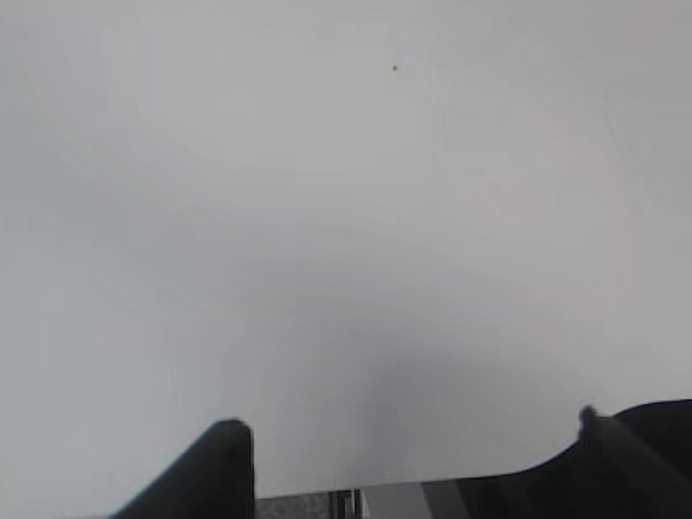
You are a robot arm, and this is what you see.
How far does the camera sit from the point at [499, 168]? Report lengths in inches. Return JSON. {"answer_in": 12.3}
Please verify whether the lens is less than 20 inches from the point at [119, 213]. Return JSON. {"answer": true}
Calculate the distance from the point at [499, 168] to the point at [306, 56]. Report lengths in inches. Return JSON. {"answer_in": 3.5}
Camera distance of the point at [71, 427]? Report lengths in inches. Return JSON. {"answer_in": 12.5}
how about the point at [306, 56], is it farther than 24 inches from the camera
Return JSON. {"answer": false}
How far apart are the point at [377, 339] and the point at [71, 427] in real space, point to point? Report lengths in inches. Return JSON. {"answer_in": 4.9}
